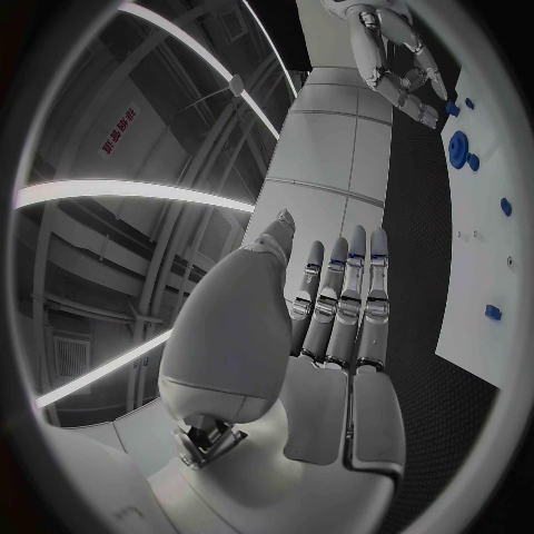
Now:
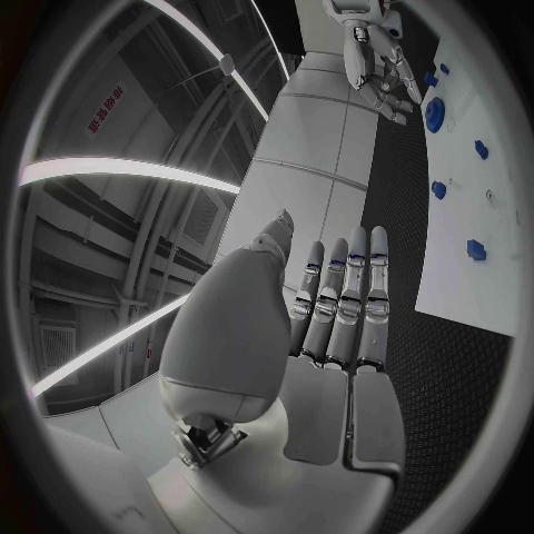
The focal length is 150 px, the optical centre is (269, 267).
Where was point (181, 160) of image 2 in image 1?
[195, 180]
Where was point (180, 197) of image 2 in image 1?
[195, 217]
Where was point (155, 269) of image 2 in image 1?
[170, 287]
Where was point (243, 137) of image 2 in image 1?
[254, 156]
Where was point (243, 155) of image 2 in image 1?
[255, 174]
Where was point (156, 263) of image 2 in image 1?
[171, 280]
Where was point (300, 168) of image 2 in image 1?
[313, 186]
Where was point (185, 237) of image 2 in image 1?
[200, 255]
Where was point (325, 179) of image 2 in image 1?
[338, 196]
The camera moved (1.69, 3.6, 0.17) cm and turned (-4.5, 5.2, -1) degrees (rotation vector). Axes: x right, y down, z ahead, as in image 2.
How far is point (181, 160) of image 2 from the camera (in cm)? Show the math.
Match in image 1: (195, 180)
Lens distortion: too large to triangulate
Depth by eye ≈ 174.7 cm
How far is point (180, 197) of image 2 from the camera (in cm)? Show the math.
Match in image 1: (195, 217)
Lens distortion: too large to triangulate
Depth by eye ≈ 211.6 cm
